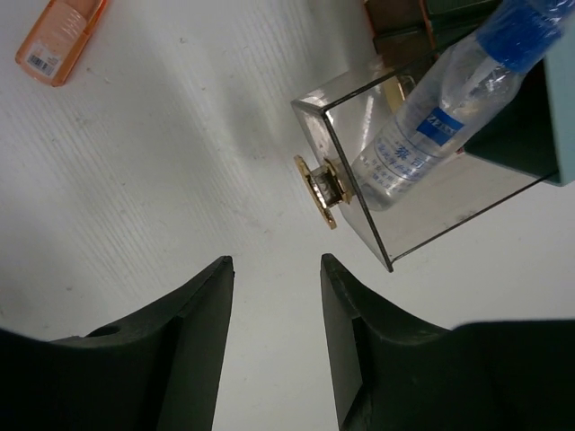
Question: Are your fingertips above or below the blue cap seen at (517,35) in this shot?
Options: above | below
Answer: below

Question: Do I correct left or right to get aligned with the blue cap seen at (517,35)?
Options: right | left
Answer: right

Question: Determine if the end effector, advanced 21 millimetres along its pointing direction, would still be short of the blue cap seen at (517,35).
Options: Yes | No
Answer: Yes

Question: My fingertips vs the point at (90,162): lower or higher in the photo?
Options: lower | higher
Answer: lower

